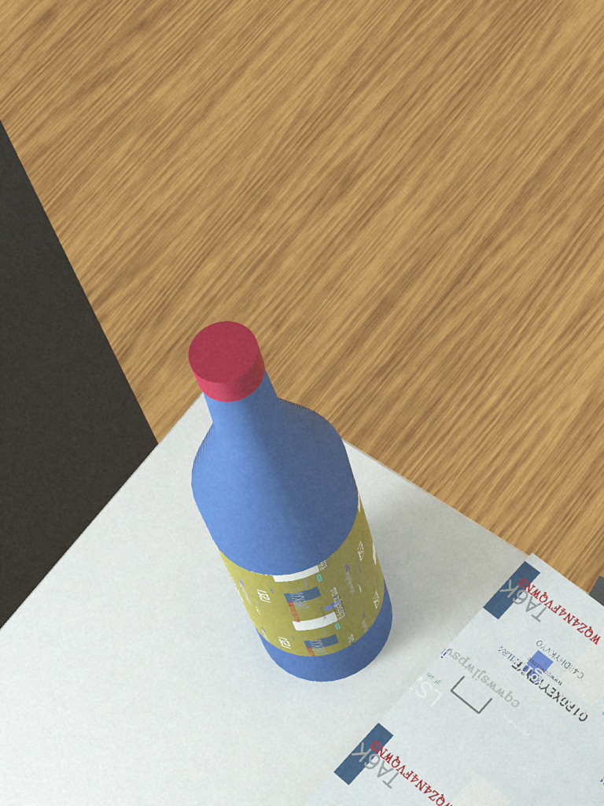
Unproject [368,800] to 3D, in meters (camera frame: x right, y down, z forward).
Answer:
(0.035, 0.209, 0.973)

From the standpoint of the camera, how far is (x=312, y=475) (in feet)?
2.792

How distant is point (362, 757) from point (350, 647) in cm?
5.8

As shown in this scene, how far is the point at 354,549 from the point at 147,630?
0.189 meters

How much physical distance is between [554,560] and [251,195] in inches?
23.64

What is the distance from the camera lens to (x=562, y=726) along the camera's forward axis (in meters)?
0.976

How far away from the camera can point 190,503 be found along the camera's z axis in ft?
3.575

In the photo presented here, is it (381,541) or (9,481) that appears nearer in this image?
(381,541)

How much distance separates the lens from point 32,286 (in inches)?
47.00

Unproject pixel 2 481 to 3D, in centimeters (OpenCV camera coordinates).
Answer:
(-20.8, 5.4, 128.4)

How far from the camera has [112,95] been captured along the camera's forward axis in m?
2.336

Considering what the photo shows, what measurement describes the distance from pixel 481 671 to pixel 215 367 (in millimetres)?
303

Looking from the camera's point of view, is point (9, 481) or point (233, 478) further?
point (9, 481)

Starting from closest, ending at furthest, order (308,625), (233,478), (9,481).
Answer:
(233,478), (308,625), (9,481)

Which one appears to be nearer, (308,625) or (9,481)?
(308,625)

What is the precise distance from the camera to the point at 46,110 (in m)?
2.341

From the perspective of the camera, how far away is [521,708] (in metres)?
0.985

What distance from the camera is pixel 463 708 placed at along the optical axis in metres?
0.989

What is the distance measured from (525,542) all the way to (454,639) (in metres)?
0.963

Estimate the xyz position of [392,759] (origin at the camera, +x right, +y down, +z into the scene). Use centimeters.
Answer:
(4.8, 18.9, 98.2)

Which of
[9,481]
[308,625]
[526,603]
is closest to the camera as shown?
[308,625]

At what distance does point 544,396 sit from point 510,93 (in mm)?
420

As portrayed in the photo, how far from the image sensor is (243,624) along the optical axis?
104.8 cm
